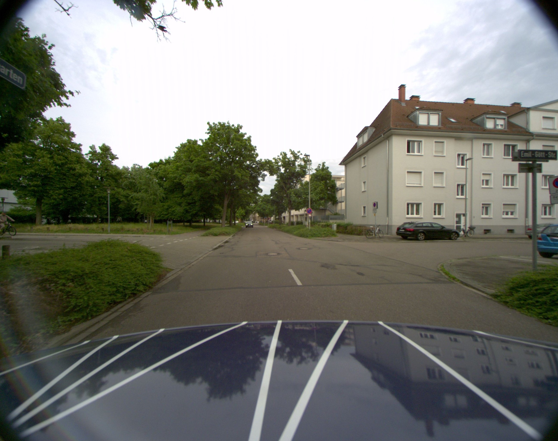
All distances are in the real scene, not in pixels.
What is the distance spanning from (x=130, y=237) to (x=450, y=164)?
30539 mm

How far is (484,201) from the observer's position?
65.6 feet

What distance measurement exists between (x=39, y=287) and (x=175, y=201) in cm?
2874

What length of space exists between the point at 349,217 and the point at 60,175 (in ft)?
112

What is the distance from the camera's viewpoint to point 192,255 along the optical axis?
9243 millimetres

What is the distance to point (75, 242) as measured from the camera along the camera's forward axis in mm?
12441

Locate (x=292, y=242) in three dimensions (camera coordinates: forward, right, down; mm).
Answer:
(15272, 932, 1509)

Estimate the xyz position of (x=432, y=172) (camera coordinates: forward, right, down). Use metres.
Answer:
(19.34, 15.08, -4.98)

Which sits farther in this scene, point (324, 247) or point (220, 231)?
point (220, 231)

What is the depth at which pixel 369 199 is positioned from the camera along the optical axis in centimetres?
2310

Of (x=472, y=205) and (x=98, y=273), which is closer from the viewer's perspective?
(x=98, y=273)

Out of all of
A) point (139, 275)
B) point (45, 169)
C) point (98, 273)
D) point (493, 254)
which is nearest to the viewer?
point (98, 273)

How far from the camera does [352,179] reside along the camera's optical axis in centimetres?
2721

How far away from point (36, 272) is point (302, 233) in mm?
17607

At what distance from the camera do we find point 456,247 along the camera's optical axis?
12.2 metres

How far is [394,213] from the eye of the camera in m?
19.0

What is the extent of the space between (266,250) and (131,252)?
6.40m

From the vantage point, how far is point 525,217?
20.5 meters

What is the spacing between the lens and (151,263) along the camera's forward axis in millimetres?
5223

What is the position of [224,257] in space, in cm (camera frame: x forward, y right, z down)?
(895, -255, 159)

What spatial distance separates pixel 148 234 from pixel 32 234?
29.8ft

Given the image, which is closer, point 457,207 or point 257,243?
point 257,243

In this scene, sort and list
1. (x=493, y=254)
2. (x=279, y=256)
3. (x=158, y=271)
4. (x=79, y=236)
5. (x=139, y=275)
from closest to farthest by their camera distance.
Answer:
1. (x=139, y=275)
2. (x=158, y=271)
3. (x=279, y=256)
4. (x=493, y=254)
5. (x=79, y=236)
